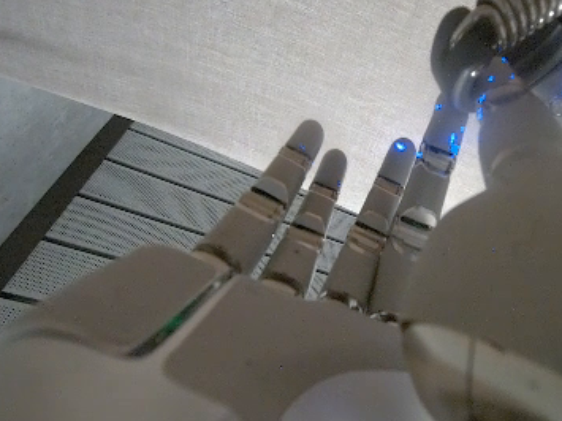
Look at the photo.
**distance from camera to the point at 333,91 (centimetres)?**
64.0 centimetres

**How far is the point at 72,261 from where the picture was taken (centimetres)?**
132.1 centimetres

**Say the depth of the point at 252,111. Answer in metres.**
0.715 metres

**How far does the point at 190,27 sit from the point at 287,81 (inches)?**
6.7 inches

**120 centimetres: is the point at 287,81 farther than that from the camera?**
nope

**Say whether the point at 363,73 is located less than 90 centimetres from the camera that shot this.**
yep

